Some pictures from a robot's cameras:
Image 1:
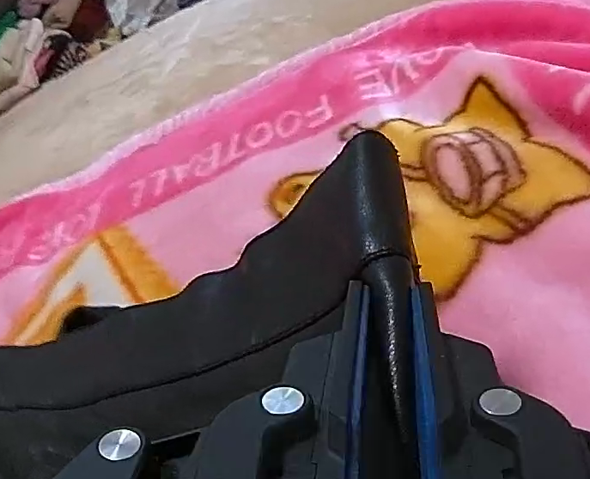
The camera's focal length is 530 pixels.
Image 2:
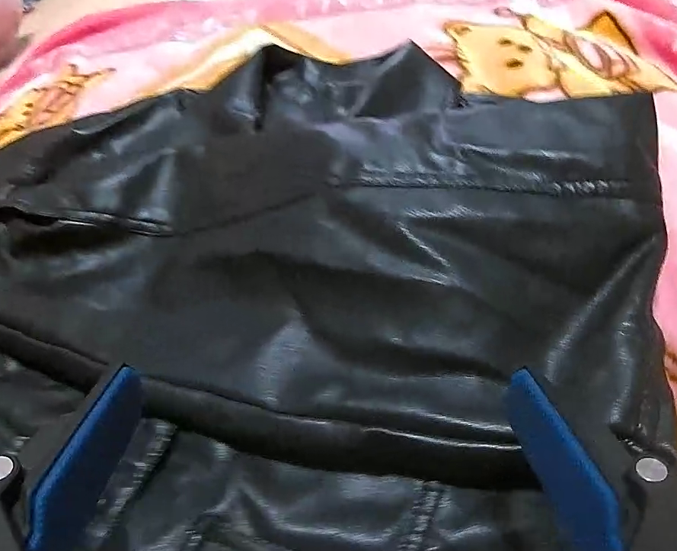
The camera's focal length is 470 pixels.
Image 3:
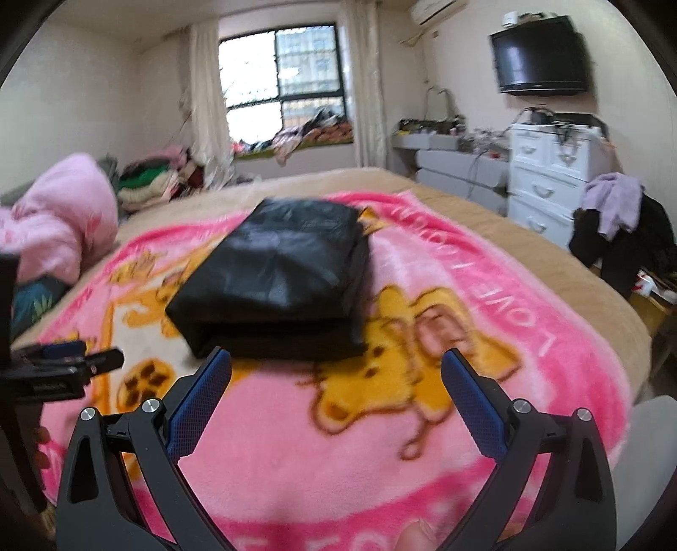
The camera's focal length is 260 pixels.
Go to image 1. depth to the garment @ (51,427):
25 centimeters
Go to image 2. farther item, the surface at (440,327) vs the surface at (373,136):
the surface at (373,136)
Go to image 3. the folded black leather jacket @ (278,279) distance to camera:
23 centimeters
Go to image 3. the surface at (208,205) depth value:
123 centimeters
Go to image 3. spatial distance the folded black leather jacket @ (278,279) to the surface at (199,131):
289 centimeters
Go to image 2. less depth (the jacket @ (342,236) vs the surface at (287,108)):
the jacket @ (342,236)
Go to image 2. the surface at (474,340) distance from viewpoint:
17 centimeters
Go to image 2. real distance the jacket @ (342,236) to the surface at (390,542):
13 centimeters
